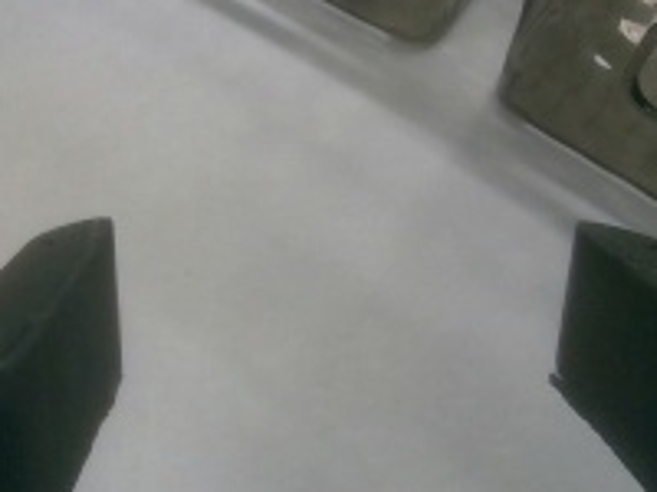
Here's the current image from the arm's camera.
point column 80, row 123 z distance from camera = 9 in
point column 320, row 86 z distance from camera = 9 in
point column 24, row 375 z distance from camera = 3 in
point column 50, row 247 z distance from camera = 3 in
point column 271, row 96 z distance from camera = 9 in
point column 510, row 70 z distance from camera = 8 in
